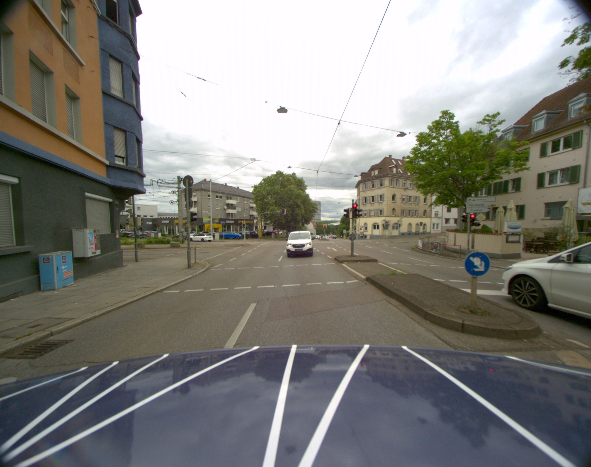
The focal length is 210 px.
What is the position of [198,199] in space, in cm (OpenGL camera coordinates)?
(-2586, 905, -5725)

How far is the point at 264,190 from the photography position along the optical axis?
170ft

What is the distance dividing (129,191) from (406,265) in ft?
51.8

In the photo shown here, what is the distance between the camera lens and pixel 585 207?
17.2 m

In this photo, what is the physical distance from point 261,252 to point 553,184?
92.2 feet

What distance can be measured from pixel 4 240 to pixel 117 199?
6.26 m

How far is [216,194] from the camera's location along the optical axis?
60.4 m

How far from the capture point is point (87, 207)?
8.86m

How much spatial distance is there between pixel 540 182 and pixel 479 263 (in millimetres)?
14553

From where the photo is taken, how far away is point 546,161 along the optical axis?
20.3m

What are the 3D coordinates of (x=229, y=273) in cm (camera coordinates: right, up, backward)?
(-304, -187, -986)

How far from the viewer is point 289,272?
9.32 meters

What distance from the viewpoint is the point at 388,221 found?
44.8m

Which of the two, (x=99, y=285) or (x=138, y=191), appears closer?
(x=99, y=285)

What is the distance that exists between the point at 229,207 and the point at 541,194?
61134mm

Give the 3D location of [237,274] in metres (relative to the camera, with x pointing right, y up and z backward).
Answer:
(-2.55, -1.85, -9.50)

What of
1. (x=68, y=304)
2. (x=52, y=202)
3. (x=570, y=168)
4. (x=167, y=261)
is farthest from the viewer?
(x=570, y=168)

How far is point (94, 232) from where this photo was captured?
9.25 meters

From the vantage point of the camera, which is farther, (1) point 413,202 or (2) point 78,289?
(1) point 413,202

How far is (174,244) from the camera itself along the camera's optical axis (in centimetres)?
2795

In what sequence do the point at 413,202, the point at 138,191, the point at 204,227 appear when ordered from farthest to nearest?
the point at 204,227
the point at 413,202
the point at 138,191

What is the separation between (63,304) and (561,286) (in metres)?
10.5

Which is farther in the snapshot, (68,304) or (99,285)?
(99,285)
